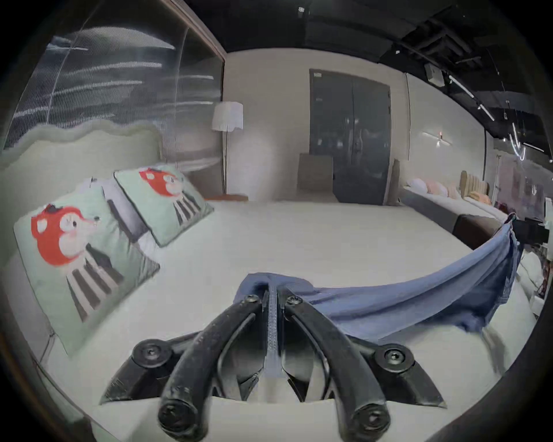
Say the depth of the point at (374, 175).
Around 244.0 centimeters.
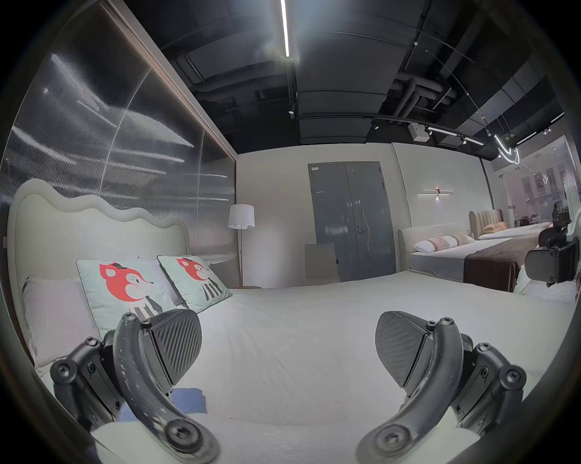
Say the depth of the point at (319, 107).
Around 210.3 centimeters.
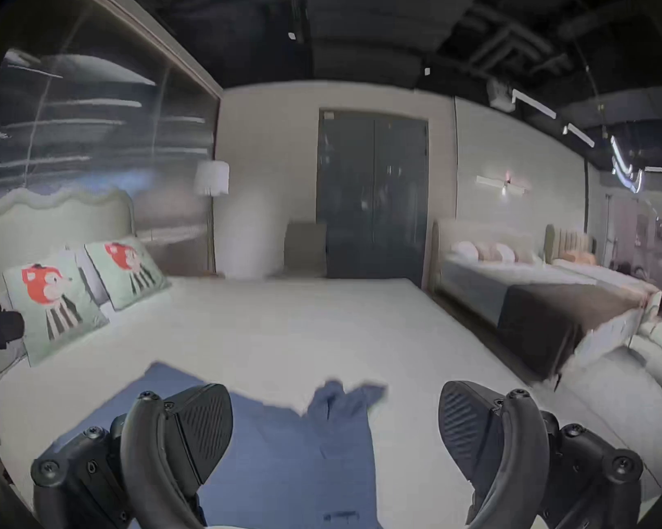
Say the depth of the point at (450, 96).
Around 251.7 centimeters.
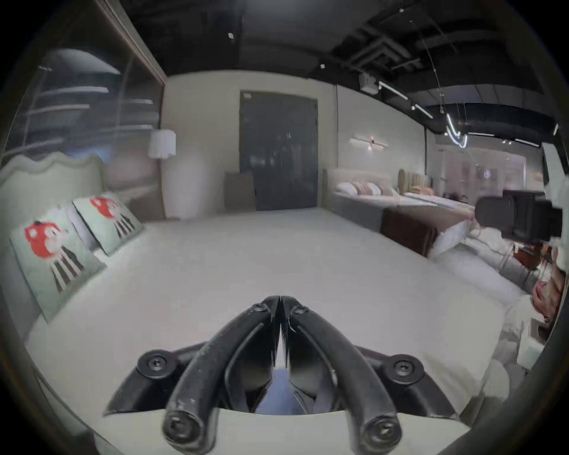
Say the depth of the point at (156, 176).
Around 206.6 centimeters.
